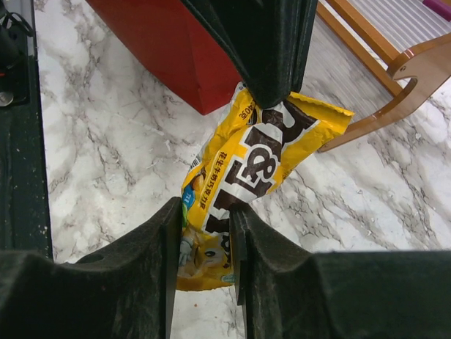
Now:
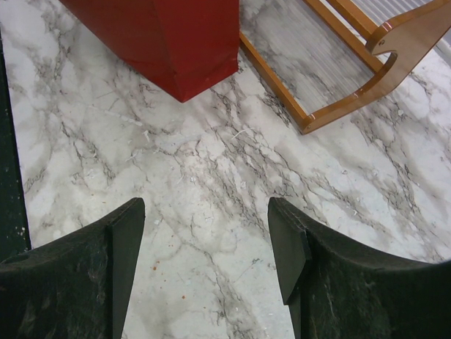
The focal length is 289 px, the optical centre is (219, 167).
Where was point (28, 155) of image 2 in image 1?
[55, 158]
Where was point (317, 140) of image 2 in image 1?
[334, 159]
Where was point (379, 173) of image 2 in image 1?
[395, 195]
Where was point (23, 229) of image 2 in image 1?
[45, 228]
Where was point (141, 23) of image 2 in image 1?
[171, 39]
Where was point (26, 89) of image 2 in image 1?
[56, 95]
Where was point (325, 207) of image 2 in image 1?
[339, 225]
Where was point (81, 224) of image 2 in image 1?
[101, 227]
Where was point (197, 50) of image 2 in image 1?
[221, 67]
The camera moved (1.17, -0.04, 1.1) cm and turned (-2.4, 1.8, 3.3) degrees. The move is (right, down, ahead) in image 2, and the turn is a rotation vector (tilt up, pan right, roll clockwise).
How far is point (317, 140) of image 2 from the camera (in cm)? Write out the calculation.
Match in image 1: (334, 159)
Lens distortion: small
Without the rotation = (334, 159) rotated by (2.4, -1.8, -3.3) degrees = (323, 141)
Disparity in x = 323 - 317 = 6 px, too small to triangulate
Depth ~ 42.4 cm
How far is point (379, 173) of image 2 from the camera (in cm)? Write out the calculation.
Match in image 1: (395, 195)
Lens distortion: small
Without the rotation = (395, 195) rotated by (2.4, -1.8, -3.3) degrees = (383, 173)
Disparity in x = 383 - 379 = 4 px, too small to triangulate
Depth ~ 40.6 cm
